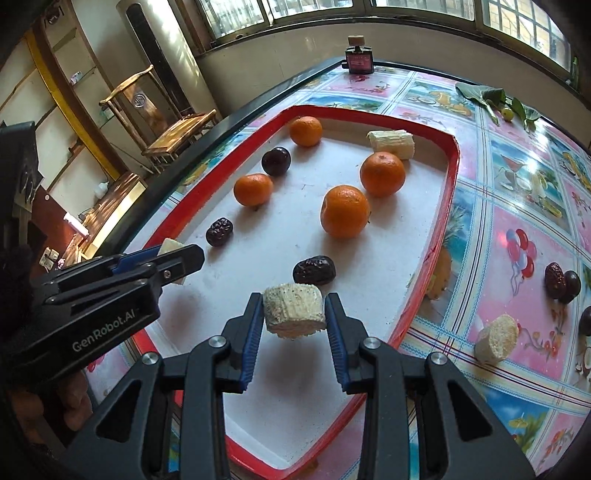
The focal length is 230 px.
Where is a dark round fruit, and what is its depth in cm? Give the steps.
Position in the image: (276, 162)
Edges: (270, 149), (283, 174)
Size in pixels = sqrt((283 - 270)**2 + (174 - 149)**2) = 28 px
Physical size ~ 2.7 cm
Depth = focal length * physical size / size in pixels = 230 * 2.7 / 28 = 22.2 cm
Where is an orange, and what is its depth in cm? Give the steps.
Position in the image: (345, 211)
Edges: (339, 238), (352, 186)
Size in pixels = sqrt((352 - 339)**2 + (238 - 186)**2) = 54 px
Physical size ~ 3.6 cm
Depth = focal length * physical size / size in pixels = 230 * 3.6 / 54 = 15.3 cm
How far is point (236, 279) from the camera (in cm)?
16.7
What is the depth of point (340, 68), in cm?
41.0
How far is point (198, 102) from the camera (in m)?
1.39
